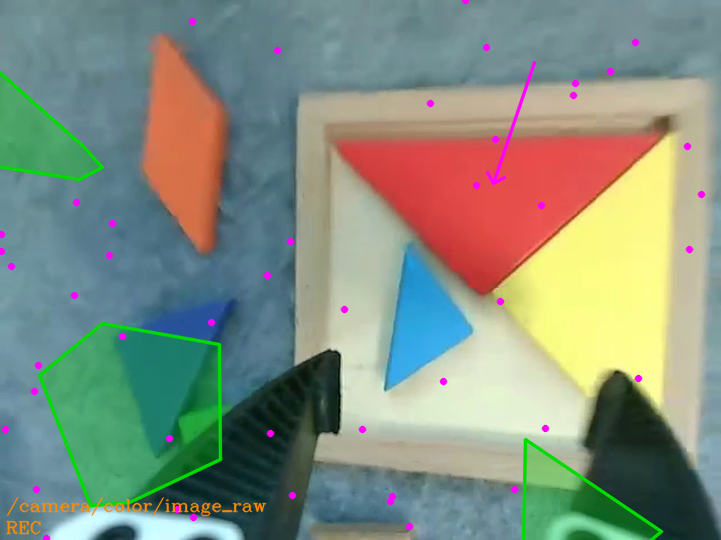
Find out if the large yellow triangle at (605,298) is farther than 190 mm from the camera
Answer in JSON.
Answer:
{"result": false}
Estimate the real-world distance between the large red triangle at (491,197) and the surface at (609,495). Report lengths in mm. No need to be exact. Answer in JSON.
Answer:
{"result_mm": 92}
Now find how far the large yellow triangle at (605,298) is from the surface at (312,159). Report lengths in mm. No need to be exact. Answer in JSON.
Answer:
{"result_mm": 98}
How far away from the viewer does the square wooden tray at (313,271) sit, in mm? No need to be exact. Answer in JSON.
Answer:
{"result_mm": 166}
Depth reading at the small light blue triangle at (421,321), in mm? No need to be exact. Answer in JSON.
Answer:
{"result_mm": 160}
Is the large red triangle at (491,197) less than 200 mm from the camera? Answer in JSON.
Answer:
{"result": true}
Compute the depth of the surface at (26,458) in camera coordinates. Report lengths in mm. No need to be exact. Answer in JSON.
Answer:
{"result_mm": 206}
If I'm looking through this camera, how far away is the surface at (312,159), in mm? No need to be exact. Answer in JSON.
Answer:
{"result_mm": 164}
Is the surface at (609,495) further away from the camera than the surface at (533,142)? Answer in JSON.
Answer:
{"result": false}
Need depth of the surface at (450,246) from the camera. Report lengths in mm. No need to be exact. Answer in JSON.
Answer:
{"result_mm": 155}
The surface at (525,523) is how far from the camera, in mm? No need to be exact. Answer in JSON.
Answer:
{"result_mm": 164}
